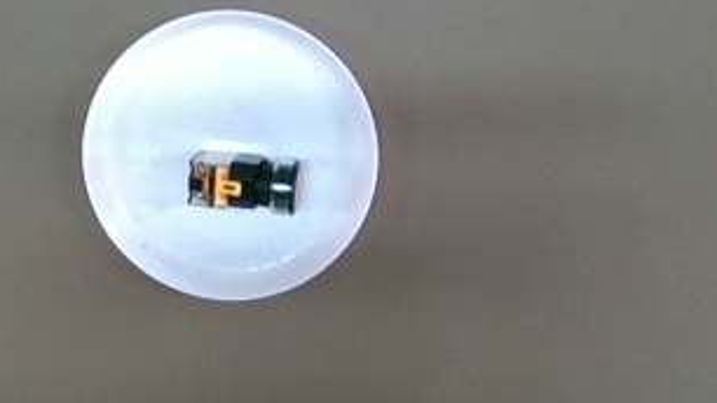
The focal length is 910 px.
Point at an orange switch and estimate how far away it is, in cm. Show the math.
Pixel: (240, 183)
Edge pixels: (188, 177), (293, 186)
Size in pixels = √((293 - 188)² + (186 - 177)²) = 105 px
Physical size ≈ 6.4 cm
Distance = focal length × physical size / size in pixels = 910 × 6.4 / 105 = 55.5 cm
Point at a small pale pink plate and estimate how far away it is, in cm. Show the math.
Pixel: (144, 244)
Edge pixels: (126, 51), (336, 261)
Size in pixels = √((336 - 126)² + (261 - 51)²) = 297 px
Physical size ≈ 18.6 cm
Distance = focal length × physical size / size in pixels = 910 × 18.6 / 297 = 57.0 cm
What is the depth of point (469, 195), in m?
0.58
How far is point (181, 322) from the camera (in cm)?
61.7
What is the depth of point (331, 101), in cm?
56.4
